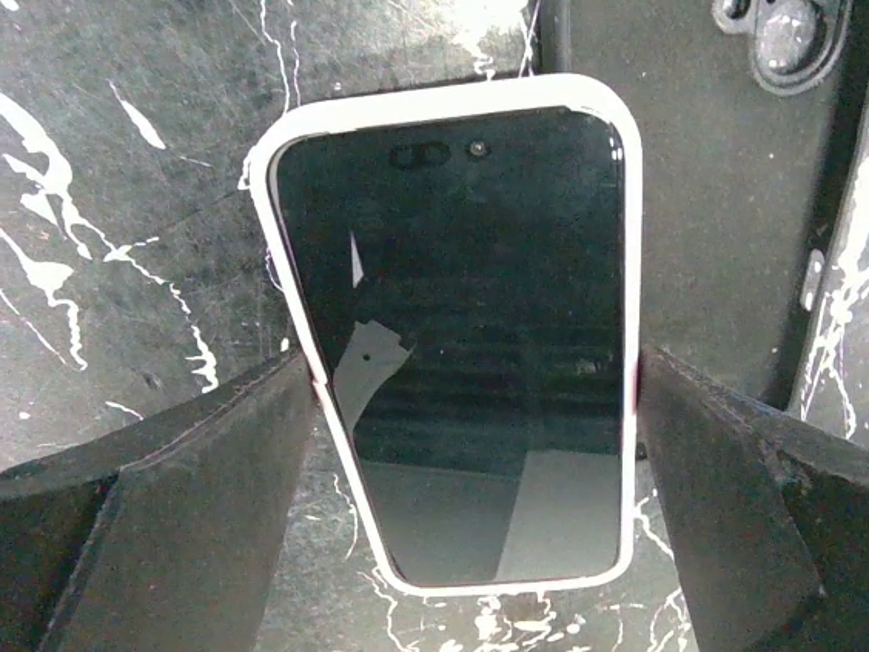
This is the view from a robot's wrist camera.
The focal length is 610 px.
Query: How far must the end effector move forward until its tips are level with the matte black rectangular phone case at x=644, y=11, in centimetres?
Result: 4.2 centimetres.
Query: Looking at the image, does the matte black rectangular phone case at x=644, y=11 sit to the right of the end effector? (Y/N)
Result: Y.
